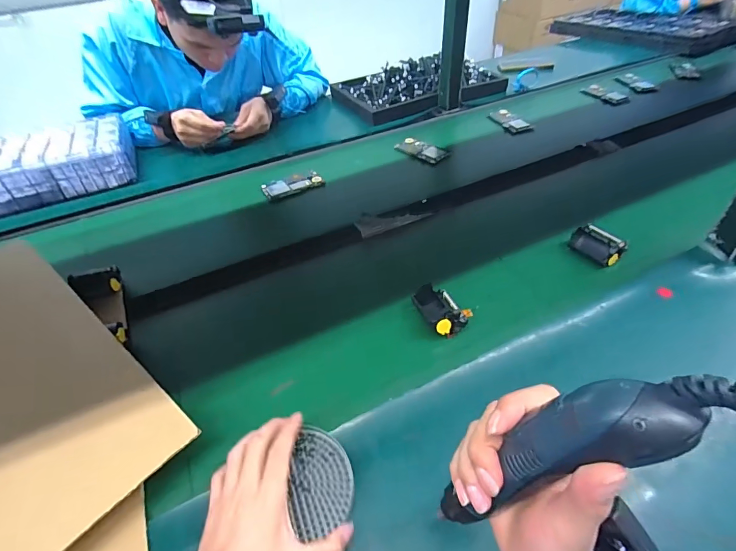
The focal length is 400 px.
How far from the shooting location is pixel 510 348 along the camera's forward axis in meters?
0.498

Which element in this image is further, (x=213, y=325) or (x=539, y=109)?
(x=539, y=109)

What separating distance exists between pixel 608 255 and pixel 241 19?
0.766 m

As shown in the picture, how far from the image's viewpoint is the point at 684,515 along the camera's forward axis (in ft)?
1.243

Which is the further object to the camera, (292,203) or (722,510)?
(292,203)

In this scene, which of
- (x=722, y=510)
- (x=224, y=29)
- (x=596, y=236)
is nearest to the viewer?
(x=722, y=510)

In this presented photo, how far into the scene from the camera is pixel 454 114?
3.499ft

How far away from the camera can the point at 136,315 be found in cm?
58.8

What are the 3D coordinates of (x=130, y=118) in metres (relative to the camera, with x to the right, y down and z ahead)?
(-0.576, -0.382, 0.961)

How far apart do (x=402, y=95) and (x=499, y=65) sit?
1.697 feet

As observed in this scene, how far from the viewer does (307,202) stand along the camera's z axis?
842mm

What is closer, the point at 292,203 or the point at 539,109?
the point at 292,203

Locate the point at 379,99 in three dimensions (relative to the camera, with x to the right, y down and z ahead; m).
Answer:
(0.032, -0.465, 1.047)

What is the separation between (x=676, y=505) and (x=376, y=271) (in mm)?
510

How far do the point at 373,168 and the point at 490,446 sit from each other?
732 mm

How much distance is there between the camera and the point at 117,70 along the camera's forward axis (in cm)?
93.9

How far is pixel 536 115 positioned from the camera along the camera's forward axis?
1007mm

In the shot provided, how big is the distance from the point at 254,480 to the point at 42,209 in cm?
80.0

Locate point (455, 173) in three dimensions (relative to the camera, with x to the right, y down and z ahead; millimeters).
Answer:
(233, -273, 1058)

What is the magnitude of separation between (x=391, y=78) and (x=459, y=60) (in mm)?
188

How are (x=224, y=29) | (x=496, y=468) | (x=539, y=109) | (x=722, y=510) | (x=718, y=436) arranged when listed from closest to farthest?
(x=496, y=468) < (x=722, y=510) < (x=718, y=436) < (x=224, y=29) < (x=539, y=109)

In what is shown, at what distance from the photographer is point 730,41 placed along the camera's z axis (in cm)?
144.8

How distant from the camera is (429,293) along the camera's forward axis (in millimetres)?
569
